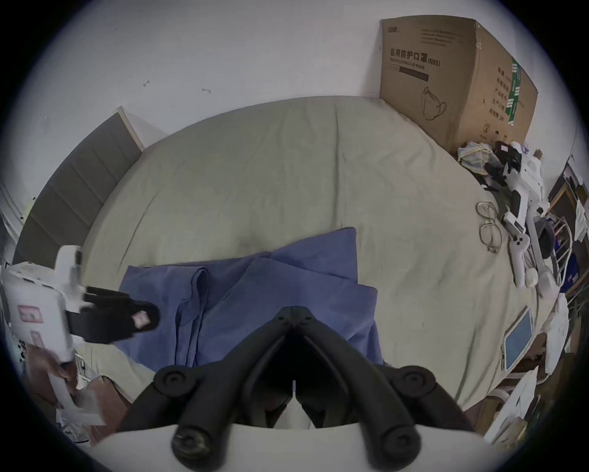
Question: What is the depth value of the spot at [213, 245]?
Answer: approximately 270 mm

Question: Along the viewing direction, how far away is the spot at [252, 89]?
Answer: approximately 667 mm

Question: Of the two, the spot at [440, 249] and the spot at [330, 318], which one is farther back?
Answer: the spot at [440, 249]

Question: How far does the spot at [264, 89] sit from the spot at [252, 89]?
Answer: approximately 62 mm

Question: Which would the camera see as farther away: the spot at [264, 89] or the spot at [317, 352]?
Answer: the spot at [264, 89]

Question: Checking: how far is the spot at [330, 318] from the spot at [366, 222]?
Answer: approximately 160 mm

Question: Range to the spot at [366, 222]?
Answer: approximately 259 mm

